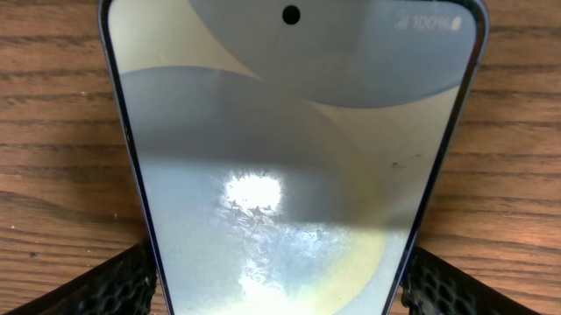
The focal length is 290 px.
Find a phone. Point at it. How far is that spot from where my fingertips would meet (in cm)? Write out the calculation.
Where the fingertips would meet: pixel (278, 258), depth ≈ 9.5 cm
Phone: pixel (291, 99), depth ≈ 6.2 cm
Ahead = object depth - fingertip depth = 6.2 - 9.5 = -3.3 cm
Right of the fingertips ≈ 0.3 cm
Down from the fingertips ≈ -4.6 cm
Straight-line distance = √(ahead² + right² + down²) = √((-3.3)² + 0.3² + (-4.6)²) = 5.7 cm
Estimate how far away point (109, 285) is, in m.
0.071
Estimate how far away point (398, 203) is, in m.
0.075
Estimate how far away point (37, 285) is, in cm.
10.6
